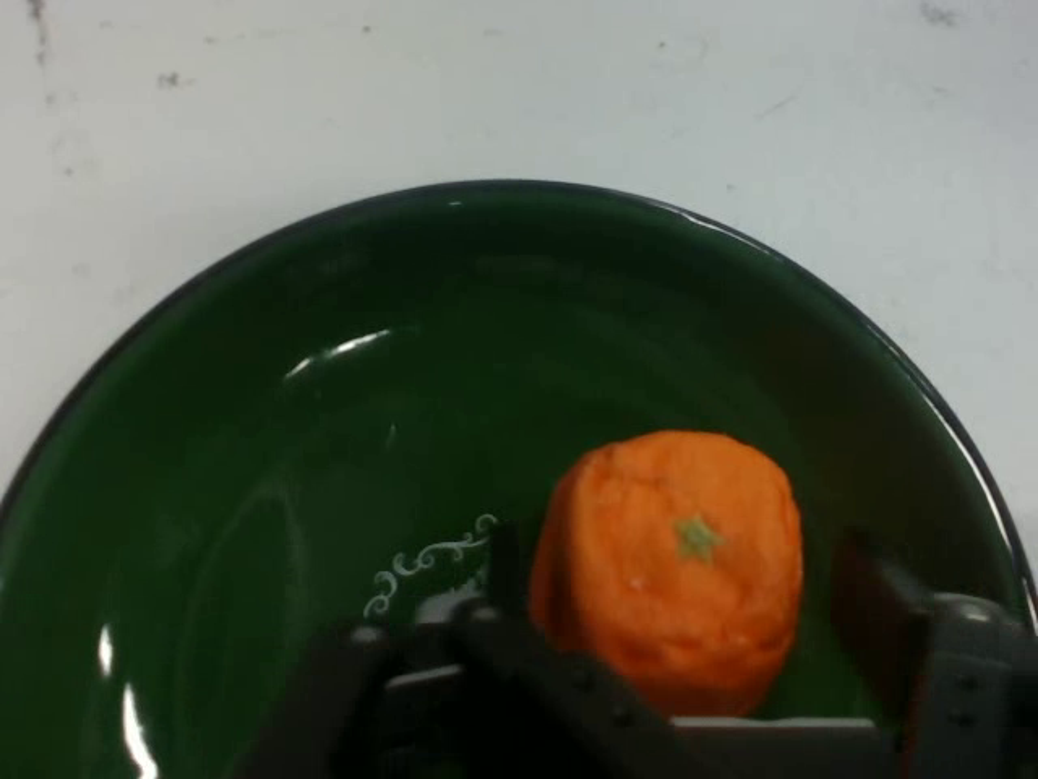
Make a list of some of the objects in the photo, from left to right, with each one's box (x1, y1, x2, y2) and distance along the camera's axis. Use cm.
1. dark green plate: [0, 183, 1030, 779], 24.4 cm
2. orange toy mandarin: [530, 432, 803, 716], 18.1 cm

